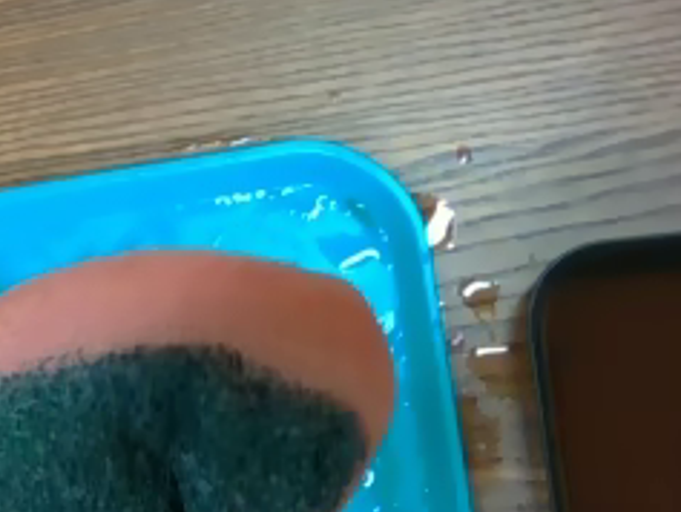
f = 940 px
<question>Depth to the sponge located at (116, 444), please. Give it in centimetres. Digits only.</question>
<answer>7</answer>
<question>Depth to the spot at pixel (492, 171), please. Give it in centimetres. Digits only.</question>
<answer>37</answer>
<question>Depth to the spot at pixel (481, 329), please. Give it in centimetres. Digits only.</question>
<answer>36</answer>
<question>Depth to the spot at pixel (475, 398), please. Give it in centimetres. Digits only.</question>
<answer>36</answer>
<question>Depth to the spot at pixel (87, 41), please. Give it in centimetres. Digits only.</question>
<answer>39</answer>
